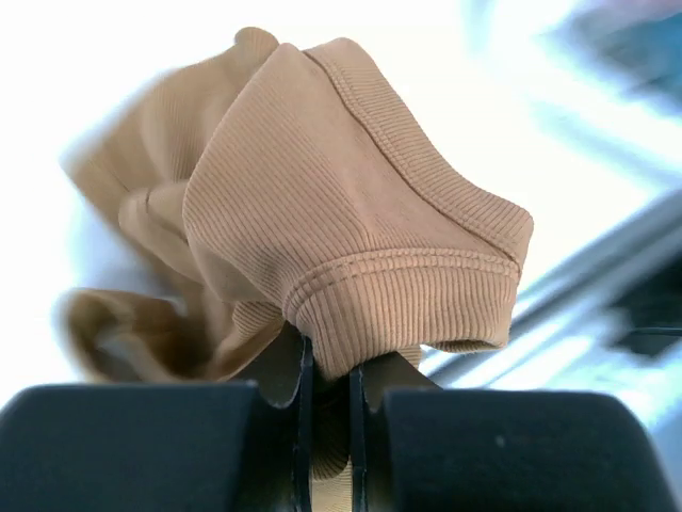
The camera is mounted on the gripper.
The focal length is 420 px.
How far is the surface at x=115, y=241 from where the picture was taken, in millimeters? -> Approx. 233mm
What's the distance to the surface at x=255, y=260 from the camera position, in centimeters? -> Approx. 10.0cm
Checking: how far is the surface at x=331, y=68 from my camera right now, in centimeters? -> Approx. 12.7cm
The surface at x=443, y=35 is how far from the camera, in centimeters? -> Approx. 27.9cm
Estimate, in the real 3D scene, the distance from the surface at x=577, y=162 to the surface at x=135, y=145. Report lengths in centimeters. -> Approx. 30.1cm
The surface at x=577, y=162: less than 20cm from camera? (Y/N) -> N
